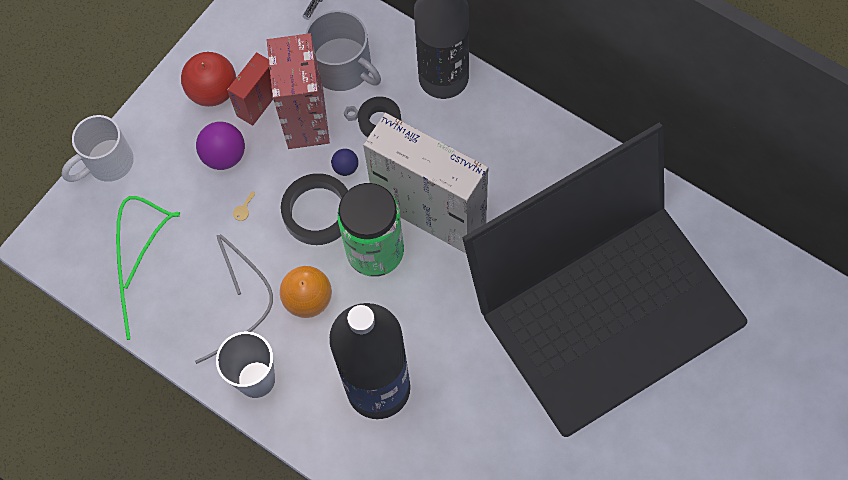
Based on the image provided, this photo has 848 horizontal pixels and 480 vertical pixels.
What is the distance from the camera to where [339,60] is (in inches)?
75.53

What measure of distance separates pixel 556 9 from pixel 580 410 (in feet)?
1.937

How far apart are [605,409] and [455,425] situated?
20.3 cm

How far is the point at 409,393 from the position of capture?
1.725 metres

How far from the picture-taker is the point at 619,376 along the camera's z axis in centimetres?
171.7

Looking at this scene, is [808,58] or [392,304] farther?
[392,304]

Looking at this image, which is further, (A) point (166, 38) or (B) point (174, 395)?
(A) point (166, 38)

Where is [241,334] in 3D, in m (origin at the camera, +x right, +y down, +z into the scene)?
(-0.239, 0.124, 1.662)

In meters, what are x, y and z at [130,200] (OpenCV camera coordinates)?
(-0.428, -0.058, 1.849)

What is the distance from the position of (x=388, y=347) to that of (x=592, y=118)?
0.741 meters

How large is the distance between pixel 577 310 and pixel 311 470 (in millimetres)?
424

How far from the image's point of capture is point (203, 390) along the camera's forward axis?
1741mm

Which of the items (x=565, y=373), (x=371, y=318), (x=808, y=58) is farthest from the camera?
(x=565, y=373)

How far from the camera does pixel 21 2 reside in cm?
306.3

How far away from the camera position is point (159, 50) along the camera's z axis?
9.851 feet

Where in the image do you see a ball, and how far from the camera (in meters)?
(344, 162), 1.819 meters

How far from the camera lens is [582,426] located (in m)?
1.695

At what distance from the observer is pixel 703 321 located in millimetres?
1742

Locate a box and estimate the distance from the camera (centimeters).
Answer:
(428,180), 163.6 centimeters
